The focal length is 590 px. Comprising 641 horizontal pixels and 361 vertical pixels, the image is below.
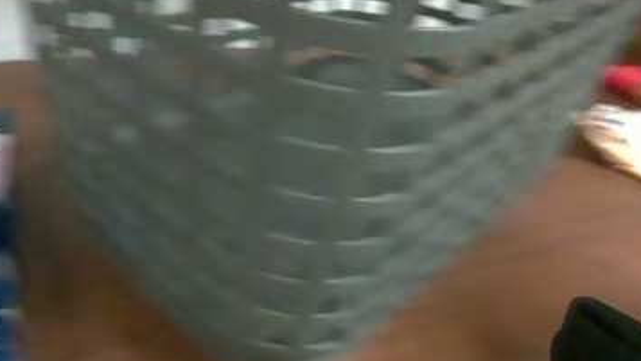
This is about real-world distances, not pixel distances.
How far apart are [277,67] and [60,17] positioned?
138 millimetres

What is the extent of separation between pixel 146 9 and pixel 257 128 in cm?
6.3

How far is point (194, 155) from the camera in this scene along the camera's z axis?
22.8 cm

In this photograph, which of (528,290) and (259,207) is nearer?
(259,207)

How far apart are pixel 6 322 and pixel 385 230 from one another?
16.7cm

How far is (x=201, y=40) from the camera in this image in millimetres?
192

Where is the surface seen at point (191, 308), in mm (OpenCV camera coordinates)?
(-66, 65, 299)

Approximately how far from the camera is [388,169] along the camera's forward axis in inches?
7.95

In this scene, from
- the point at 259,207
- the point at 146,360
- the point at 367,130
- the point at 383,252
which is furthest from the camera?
the point at 146,360

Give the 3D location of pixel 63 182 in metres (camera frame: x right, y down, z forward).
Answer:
(-0.188, 0.002, 0.412)

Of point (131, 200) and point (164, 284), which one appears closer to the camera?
point (131, 200)

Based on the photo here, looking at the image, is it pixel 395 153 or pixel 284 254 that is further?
pixel 284 254

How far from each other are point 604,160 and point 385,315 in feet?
1.207

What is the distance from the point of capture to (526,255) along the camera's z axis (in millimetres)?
448

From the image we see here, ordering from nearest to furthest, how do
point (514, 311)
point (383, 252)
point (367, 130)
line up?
point (367, 130)
point (383, 252)
point (514, 311)

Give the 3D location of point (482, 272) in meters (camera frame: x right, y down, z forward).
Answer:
(0.110, 0.062, 0.421)

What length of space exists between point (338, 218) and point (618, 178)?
0.458 m

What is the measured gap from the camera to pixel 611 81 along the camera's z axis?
80.0cm

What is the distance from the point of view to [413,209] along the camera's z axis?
0.243m

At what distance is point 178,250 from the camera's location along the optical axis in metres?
0.277

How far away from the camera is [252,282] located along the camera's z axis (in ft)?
0.799

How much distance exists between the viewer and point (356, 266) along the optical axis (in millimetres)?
235

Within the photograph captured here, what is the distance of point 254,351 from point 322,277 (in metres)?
0.070
